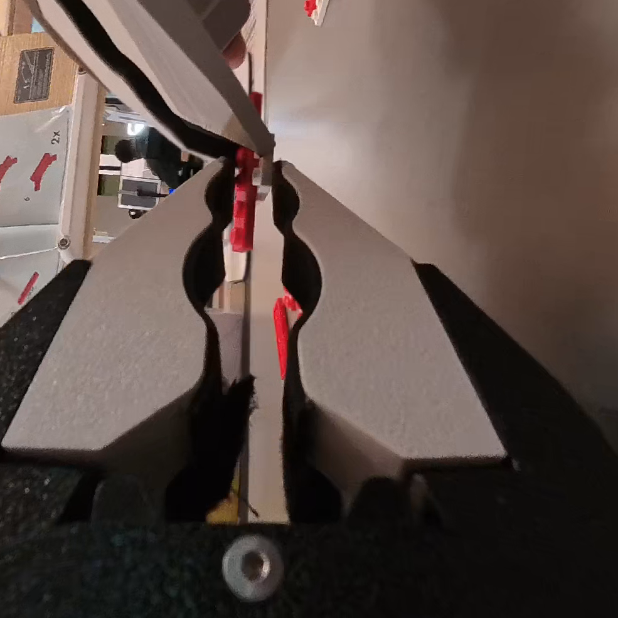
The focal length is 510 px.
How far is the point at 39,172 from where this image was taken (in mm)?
453

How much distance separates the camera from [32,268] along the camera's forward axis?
1.451 feet

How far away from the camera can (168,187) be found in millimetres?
3708

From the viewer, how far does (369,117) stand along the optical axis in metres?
0.196

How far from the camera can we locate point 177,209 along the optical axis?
10.5 cm
